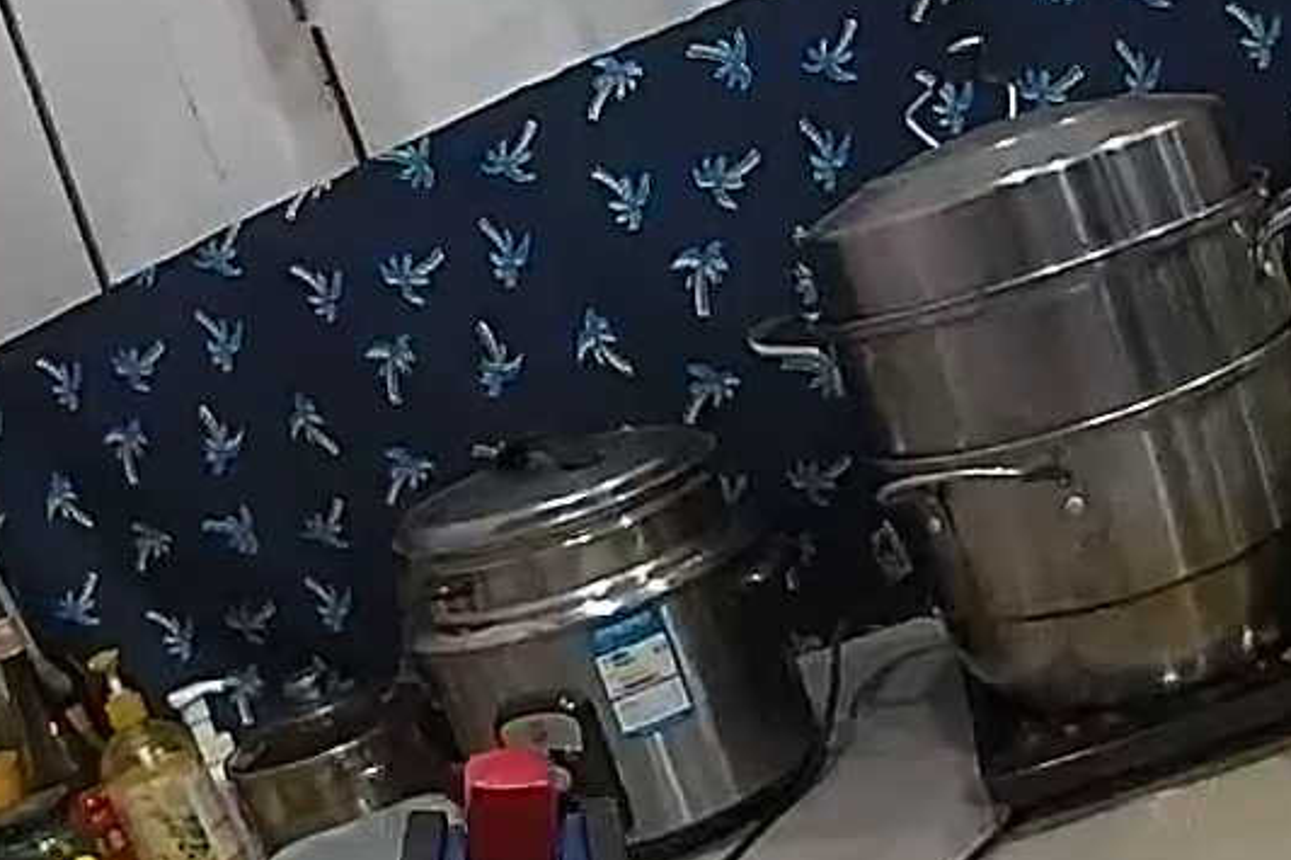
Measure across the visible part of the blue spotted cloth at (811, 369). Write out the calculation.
True span ~ 51.6 cm
Edge pixels: (669, 31), (912, 610)
Span in pixels = sqrt((912 - 669)**2 + (610 - 31)**2) = 628 px
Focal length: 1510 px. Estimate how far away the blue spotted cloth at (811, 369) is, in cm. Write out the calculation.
Depth = focal length * true span / span in pixels = 1510 * 51.6 / 628 = 124.1 cm
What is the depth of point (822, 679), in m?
1.19
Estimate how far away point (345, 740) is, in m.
1.17
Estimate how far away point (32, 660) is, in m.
1.22
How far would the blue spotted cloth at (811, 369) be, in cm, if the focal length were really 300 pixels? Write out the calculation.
Depth = focal length * true span / span in pixels = 300 * 51.6 / 628 = 24.6 cm
